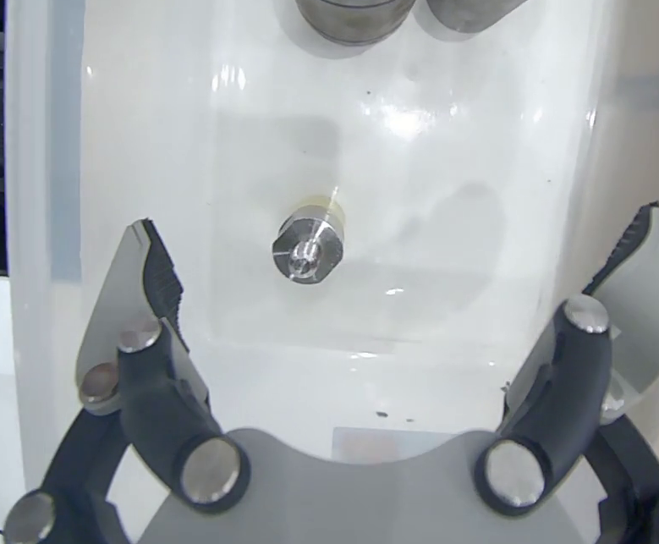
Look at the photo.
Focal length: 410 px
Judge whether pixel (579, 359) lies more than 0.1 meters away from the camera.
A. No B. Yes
A. No
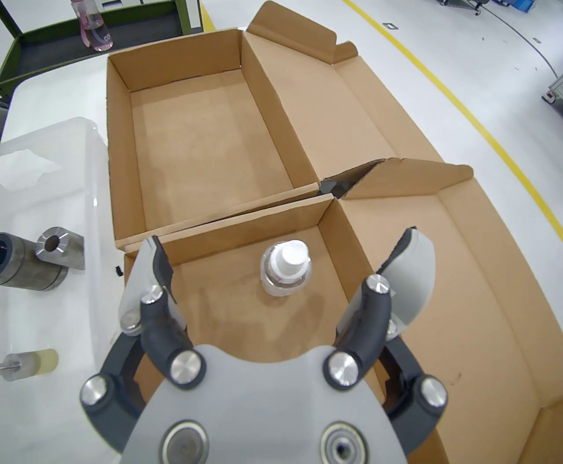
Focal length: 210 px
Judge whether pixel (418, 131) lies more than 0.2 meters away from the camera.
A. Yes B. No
A. Yes
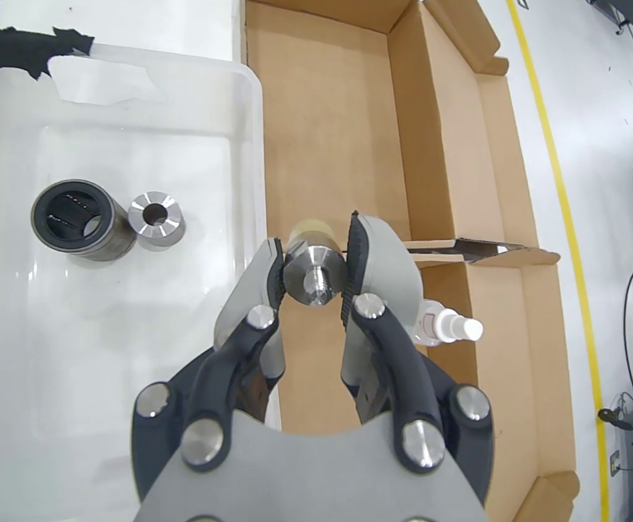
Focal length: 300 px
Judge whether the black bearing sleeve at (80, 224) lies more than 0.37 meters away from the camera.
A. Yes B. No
B. No
